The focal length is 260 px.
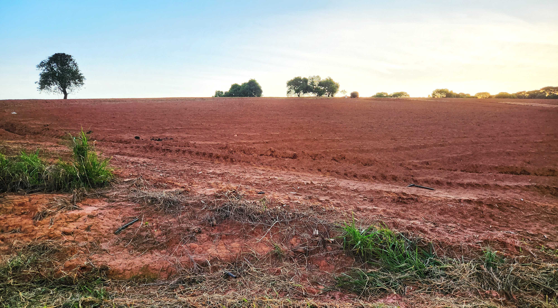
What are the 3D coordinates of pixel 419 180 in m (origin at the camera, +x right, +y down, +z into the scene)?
(3.34, 0.63, 6.09)

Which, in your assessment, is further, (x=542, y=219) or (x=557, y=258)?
(x=542, y=219)

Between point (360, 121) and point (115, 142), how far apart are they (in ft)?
38.7

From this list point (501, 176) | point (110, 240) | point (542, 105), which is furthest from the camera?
point (542, 105)

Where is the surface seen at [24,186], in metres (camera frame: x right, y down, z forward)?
(-3.99, 0.51, 4.02)

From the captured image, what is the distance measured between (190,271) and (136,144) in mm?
6900

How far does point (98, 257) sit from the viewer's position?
281 cm

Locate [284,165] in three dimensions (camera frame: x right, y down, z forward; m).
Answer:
(0.14, 0.29, 6.84)

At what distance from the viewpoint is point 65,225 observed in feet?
10.4

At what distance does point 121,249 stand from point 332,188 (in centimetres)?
352

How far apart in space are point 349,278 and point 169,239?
2.19 meters

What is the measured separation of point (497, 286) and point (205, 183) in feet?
14.2

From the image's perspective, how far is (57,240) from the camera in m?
2.92

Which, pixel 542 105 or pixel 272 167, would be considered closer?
pixel 272 167

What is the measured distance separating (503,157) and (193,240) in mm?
9442

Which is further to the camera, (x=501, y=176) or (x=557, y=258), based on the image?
(x=501, y=176)

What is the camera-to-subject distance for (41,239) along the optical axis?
290 centimetres

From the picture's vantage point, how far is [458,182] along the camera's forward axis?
602 centimetres

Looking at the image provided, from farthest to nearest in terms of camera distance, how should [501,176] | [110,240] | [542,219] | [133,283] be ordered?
[501,176] → [542,219] → [110,240] → [133,283]

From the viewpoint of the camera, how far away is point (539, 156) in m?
8.19

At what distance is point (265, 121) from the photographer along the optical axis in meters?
14.1

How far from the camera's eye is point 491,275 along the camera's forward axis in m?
2.78

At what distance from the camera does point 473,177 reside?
6422 millimetres
